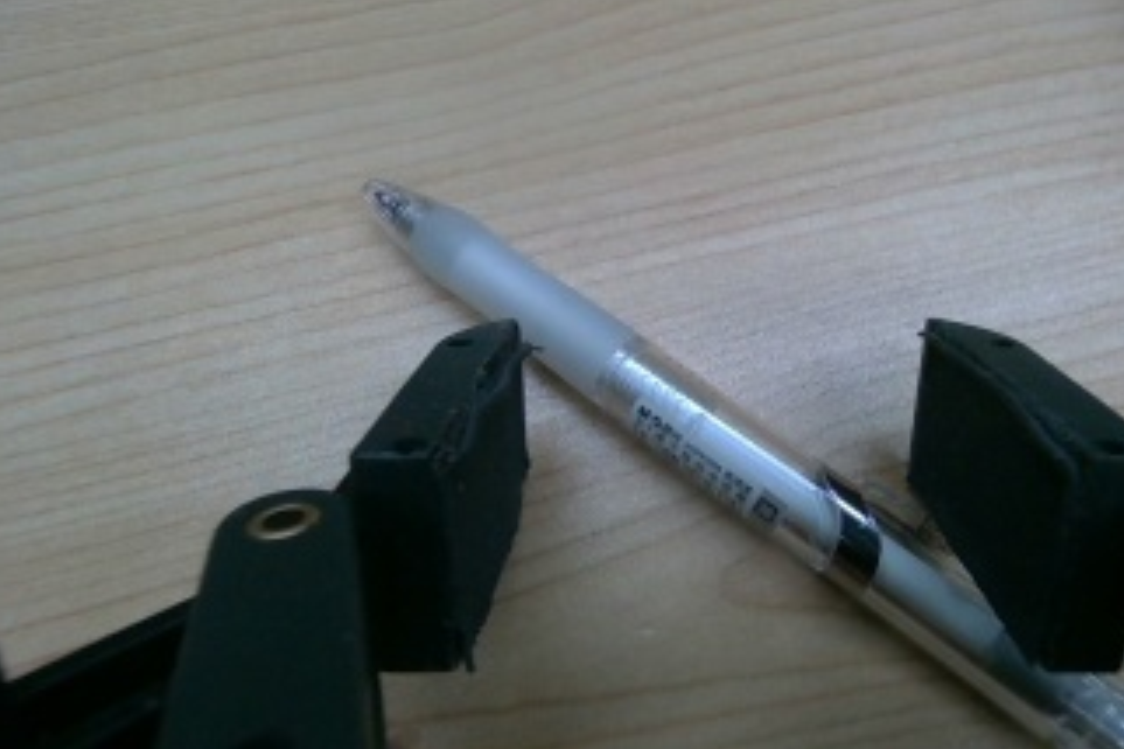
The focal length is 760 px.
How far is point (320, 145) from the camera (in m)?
0.14
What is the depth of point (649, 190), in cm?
13.4
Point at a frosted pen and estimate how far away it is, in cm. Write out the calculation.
Position in the image: (786, 491)
Endpoints: (726, 502), (774, 437)
Apparent size = sqrt((774 - 726)^2 + (502 - 437)^2) = 81 px
Actual size ≈ 1.1 cm
Depth = focal length * actual size / apparent size = 760 * 1.1 / 81 = 10.3 cm
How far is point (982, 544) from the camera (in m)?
0.08
